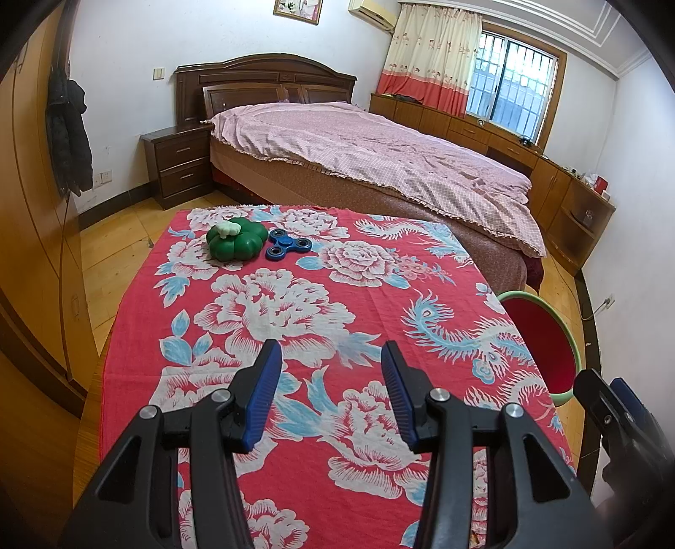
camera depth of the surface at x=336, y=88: 227.6 centimetres
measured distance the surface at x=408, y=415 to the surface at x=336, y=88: 306.9 centimetres
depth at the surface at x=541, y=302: 40.6 centimetres
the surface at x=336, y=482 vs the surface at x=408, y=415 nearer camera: the surface at x=408, y=415
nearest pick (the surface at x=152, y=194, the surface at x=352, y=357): the surface at x=352, y=357
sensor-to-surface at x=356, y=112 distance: 212.3 centimetres
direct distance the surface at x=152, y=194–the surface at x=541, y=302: 219.2 centimetres
